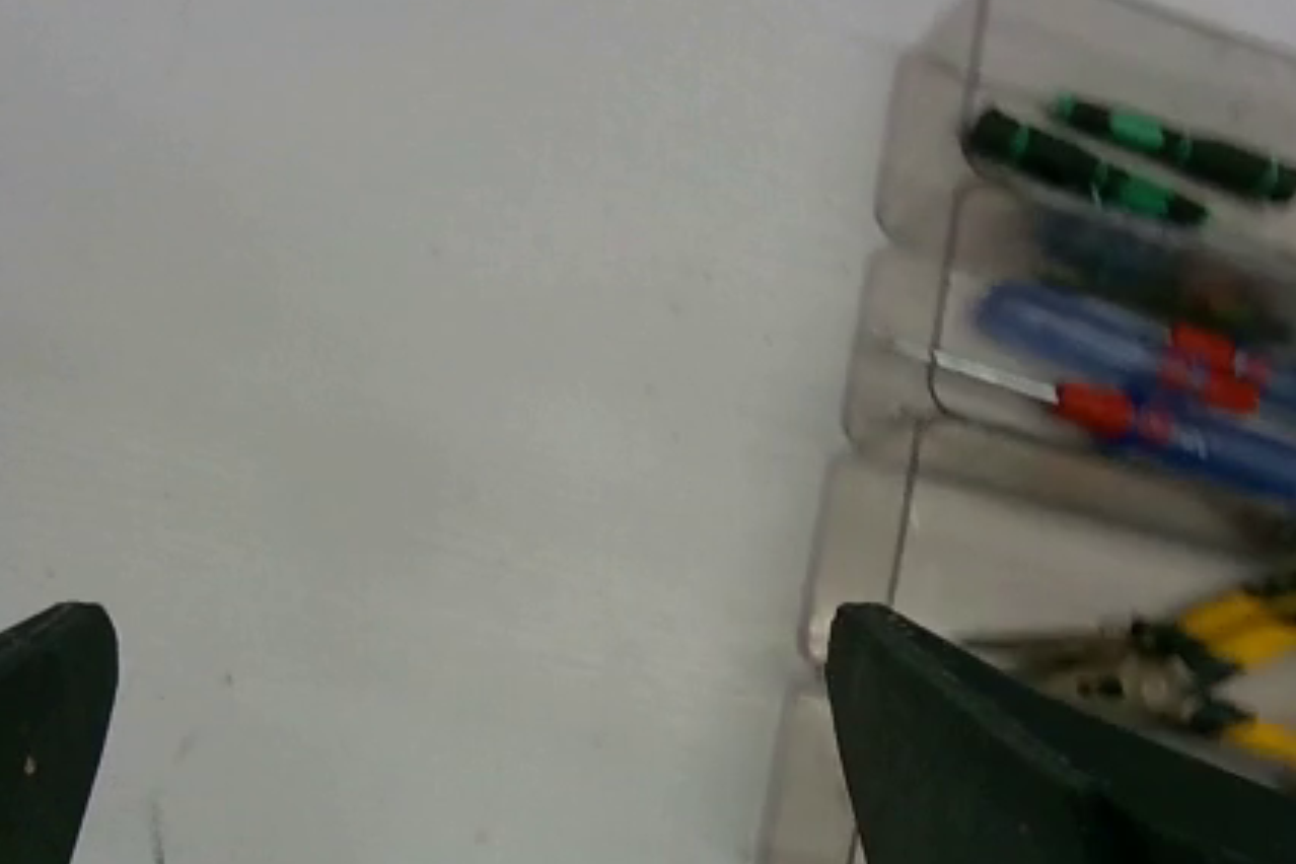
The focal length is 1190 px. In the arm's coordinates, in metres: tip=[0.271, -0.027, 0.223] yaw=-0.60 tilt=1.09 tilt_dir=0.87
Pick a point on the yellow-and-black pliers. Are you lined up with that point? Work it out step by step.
Yellow-and-black pliers: pixel (1151, 670)
Spot straight below the gripper: (356, 688)
Offset right in the image: about 0.259 m
Offset up in the image: about 0.004 m
Image right, in the arm's axes = (cos(yaw), sin(yaw)) = (cos(-0.60), sin(-0.60)) = (0.825, -0.565)
Image up, in the arm's axes = (-sin(yaw), cos(yaw)) = (0.565, 0.825)
Move = offset right * image right + offset up * image up = 0.259 * (0.825, -0.565) + 0.004 * (0.565, 0.825) = (0.216, -0.143) m
Target = tip + move = (0.271, -0.027) + (0.216, -0.143) = (0.487, -0.170) m
Distance to move = sqrt(0.216^2 + (-0.143)^2) = 0.259 m
Lined up (within 0.02 m)? 0.259 >= 0.02, so no
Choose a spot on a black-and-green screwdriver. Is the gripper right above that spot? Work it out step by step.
Black-and-green screwdriver: pixel (1218, 162)
Spot straight below the gripper: (356, 688)
Offset right in the image: about 0.317 m
Offset up in the image: about 0.194 m
Image right, in the arm's axes = (cos(yaw), sin(yaw)) = (cos(-0.60), sin(-0.60)) = (0.825, -0.565)
Image up, in the arm's axes = (-sin(yaw), cos(yaw)) = (0.565, 0.825)
Move = offset right * image right + offset up * image up = 0.317 * (0.825, -0.565) + 0.194 * (0.565, 0.825) = (0.371, -0.019) m
Target = tip + move = (0.271, -0.027) + (0.371, -0.019) = (0.642, -0.046) m
Distance to move = sqrt(0.371^2 + (-0.019)^2) = 0.371 m
Lined up (within 0.02 m)? 0.371 >= 0.02, so no
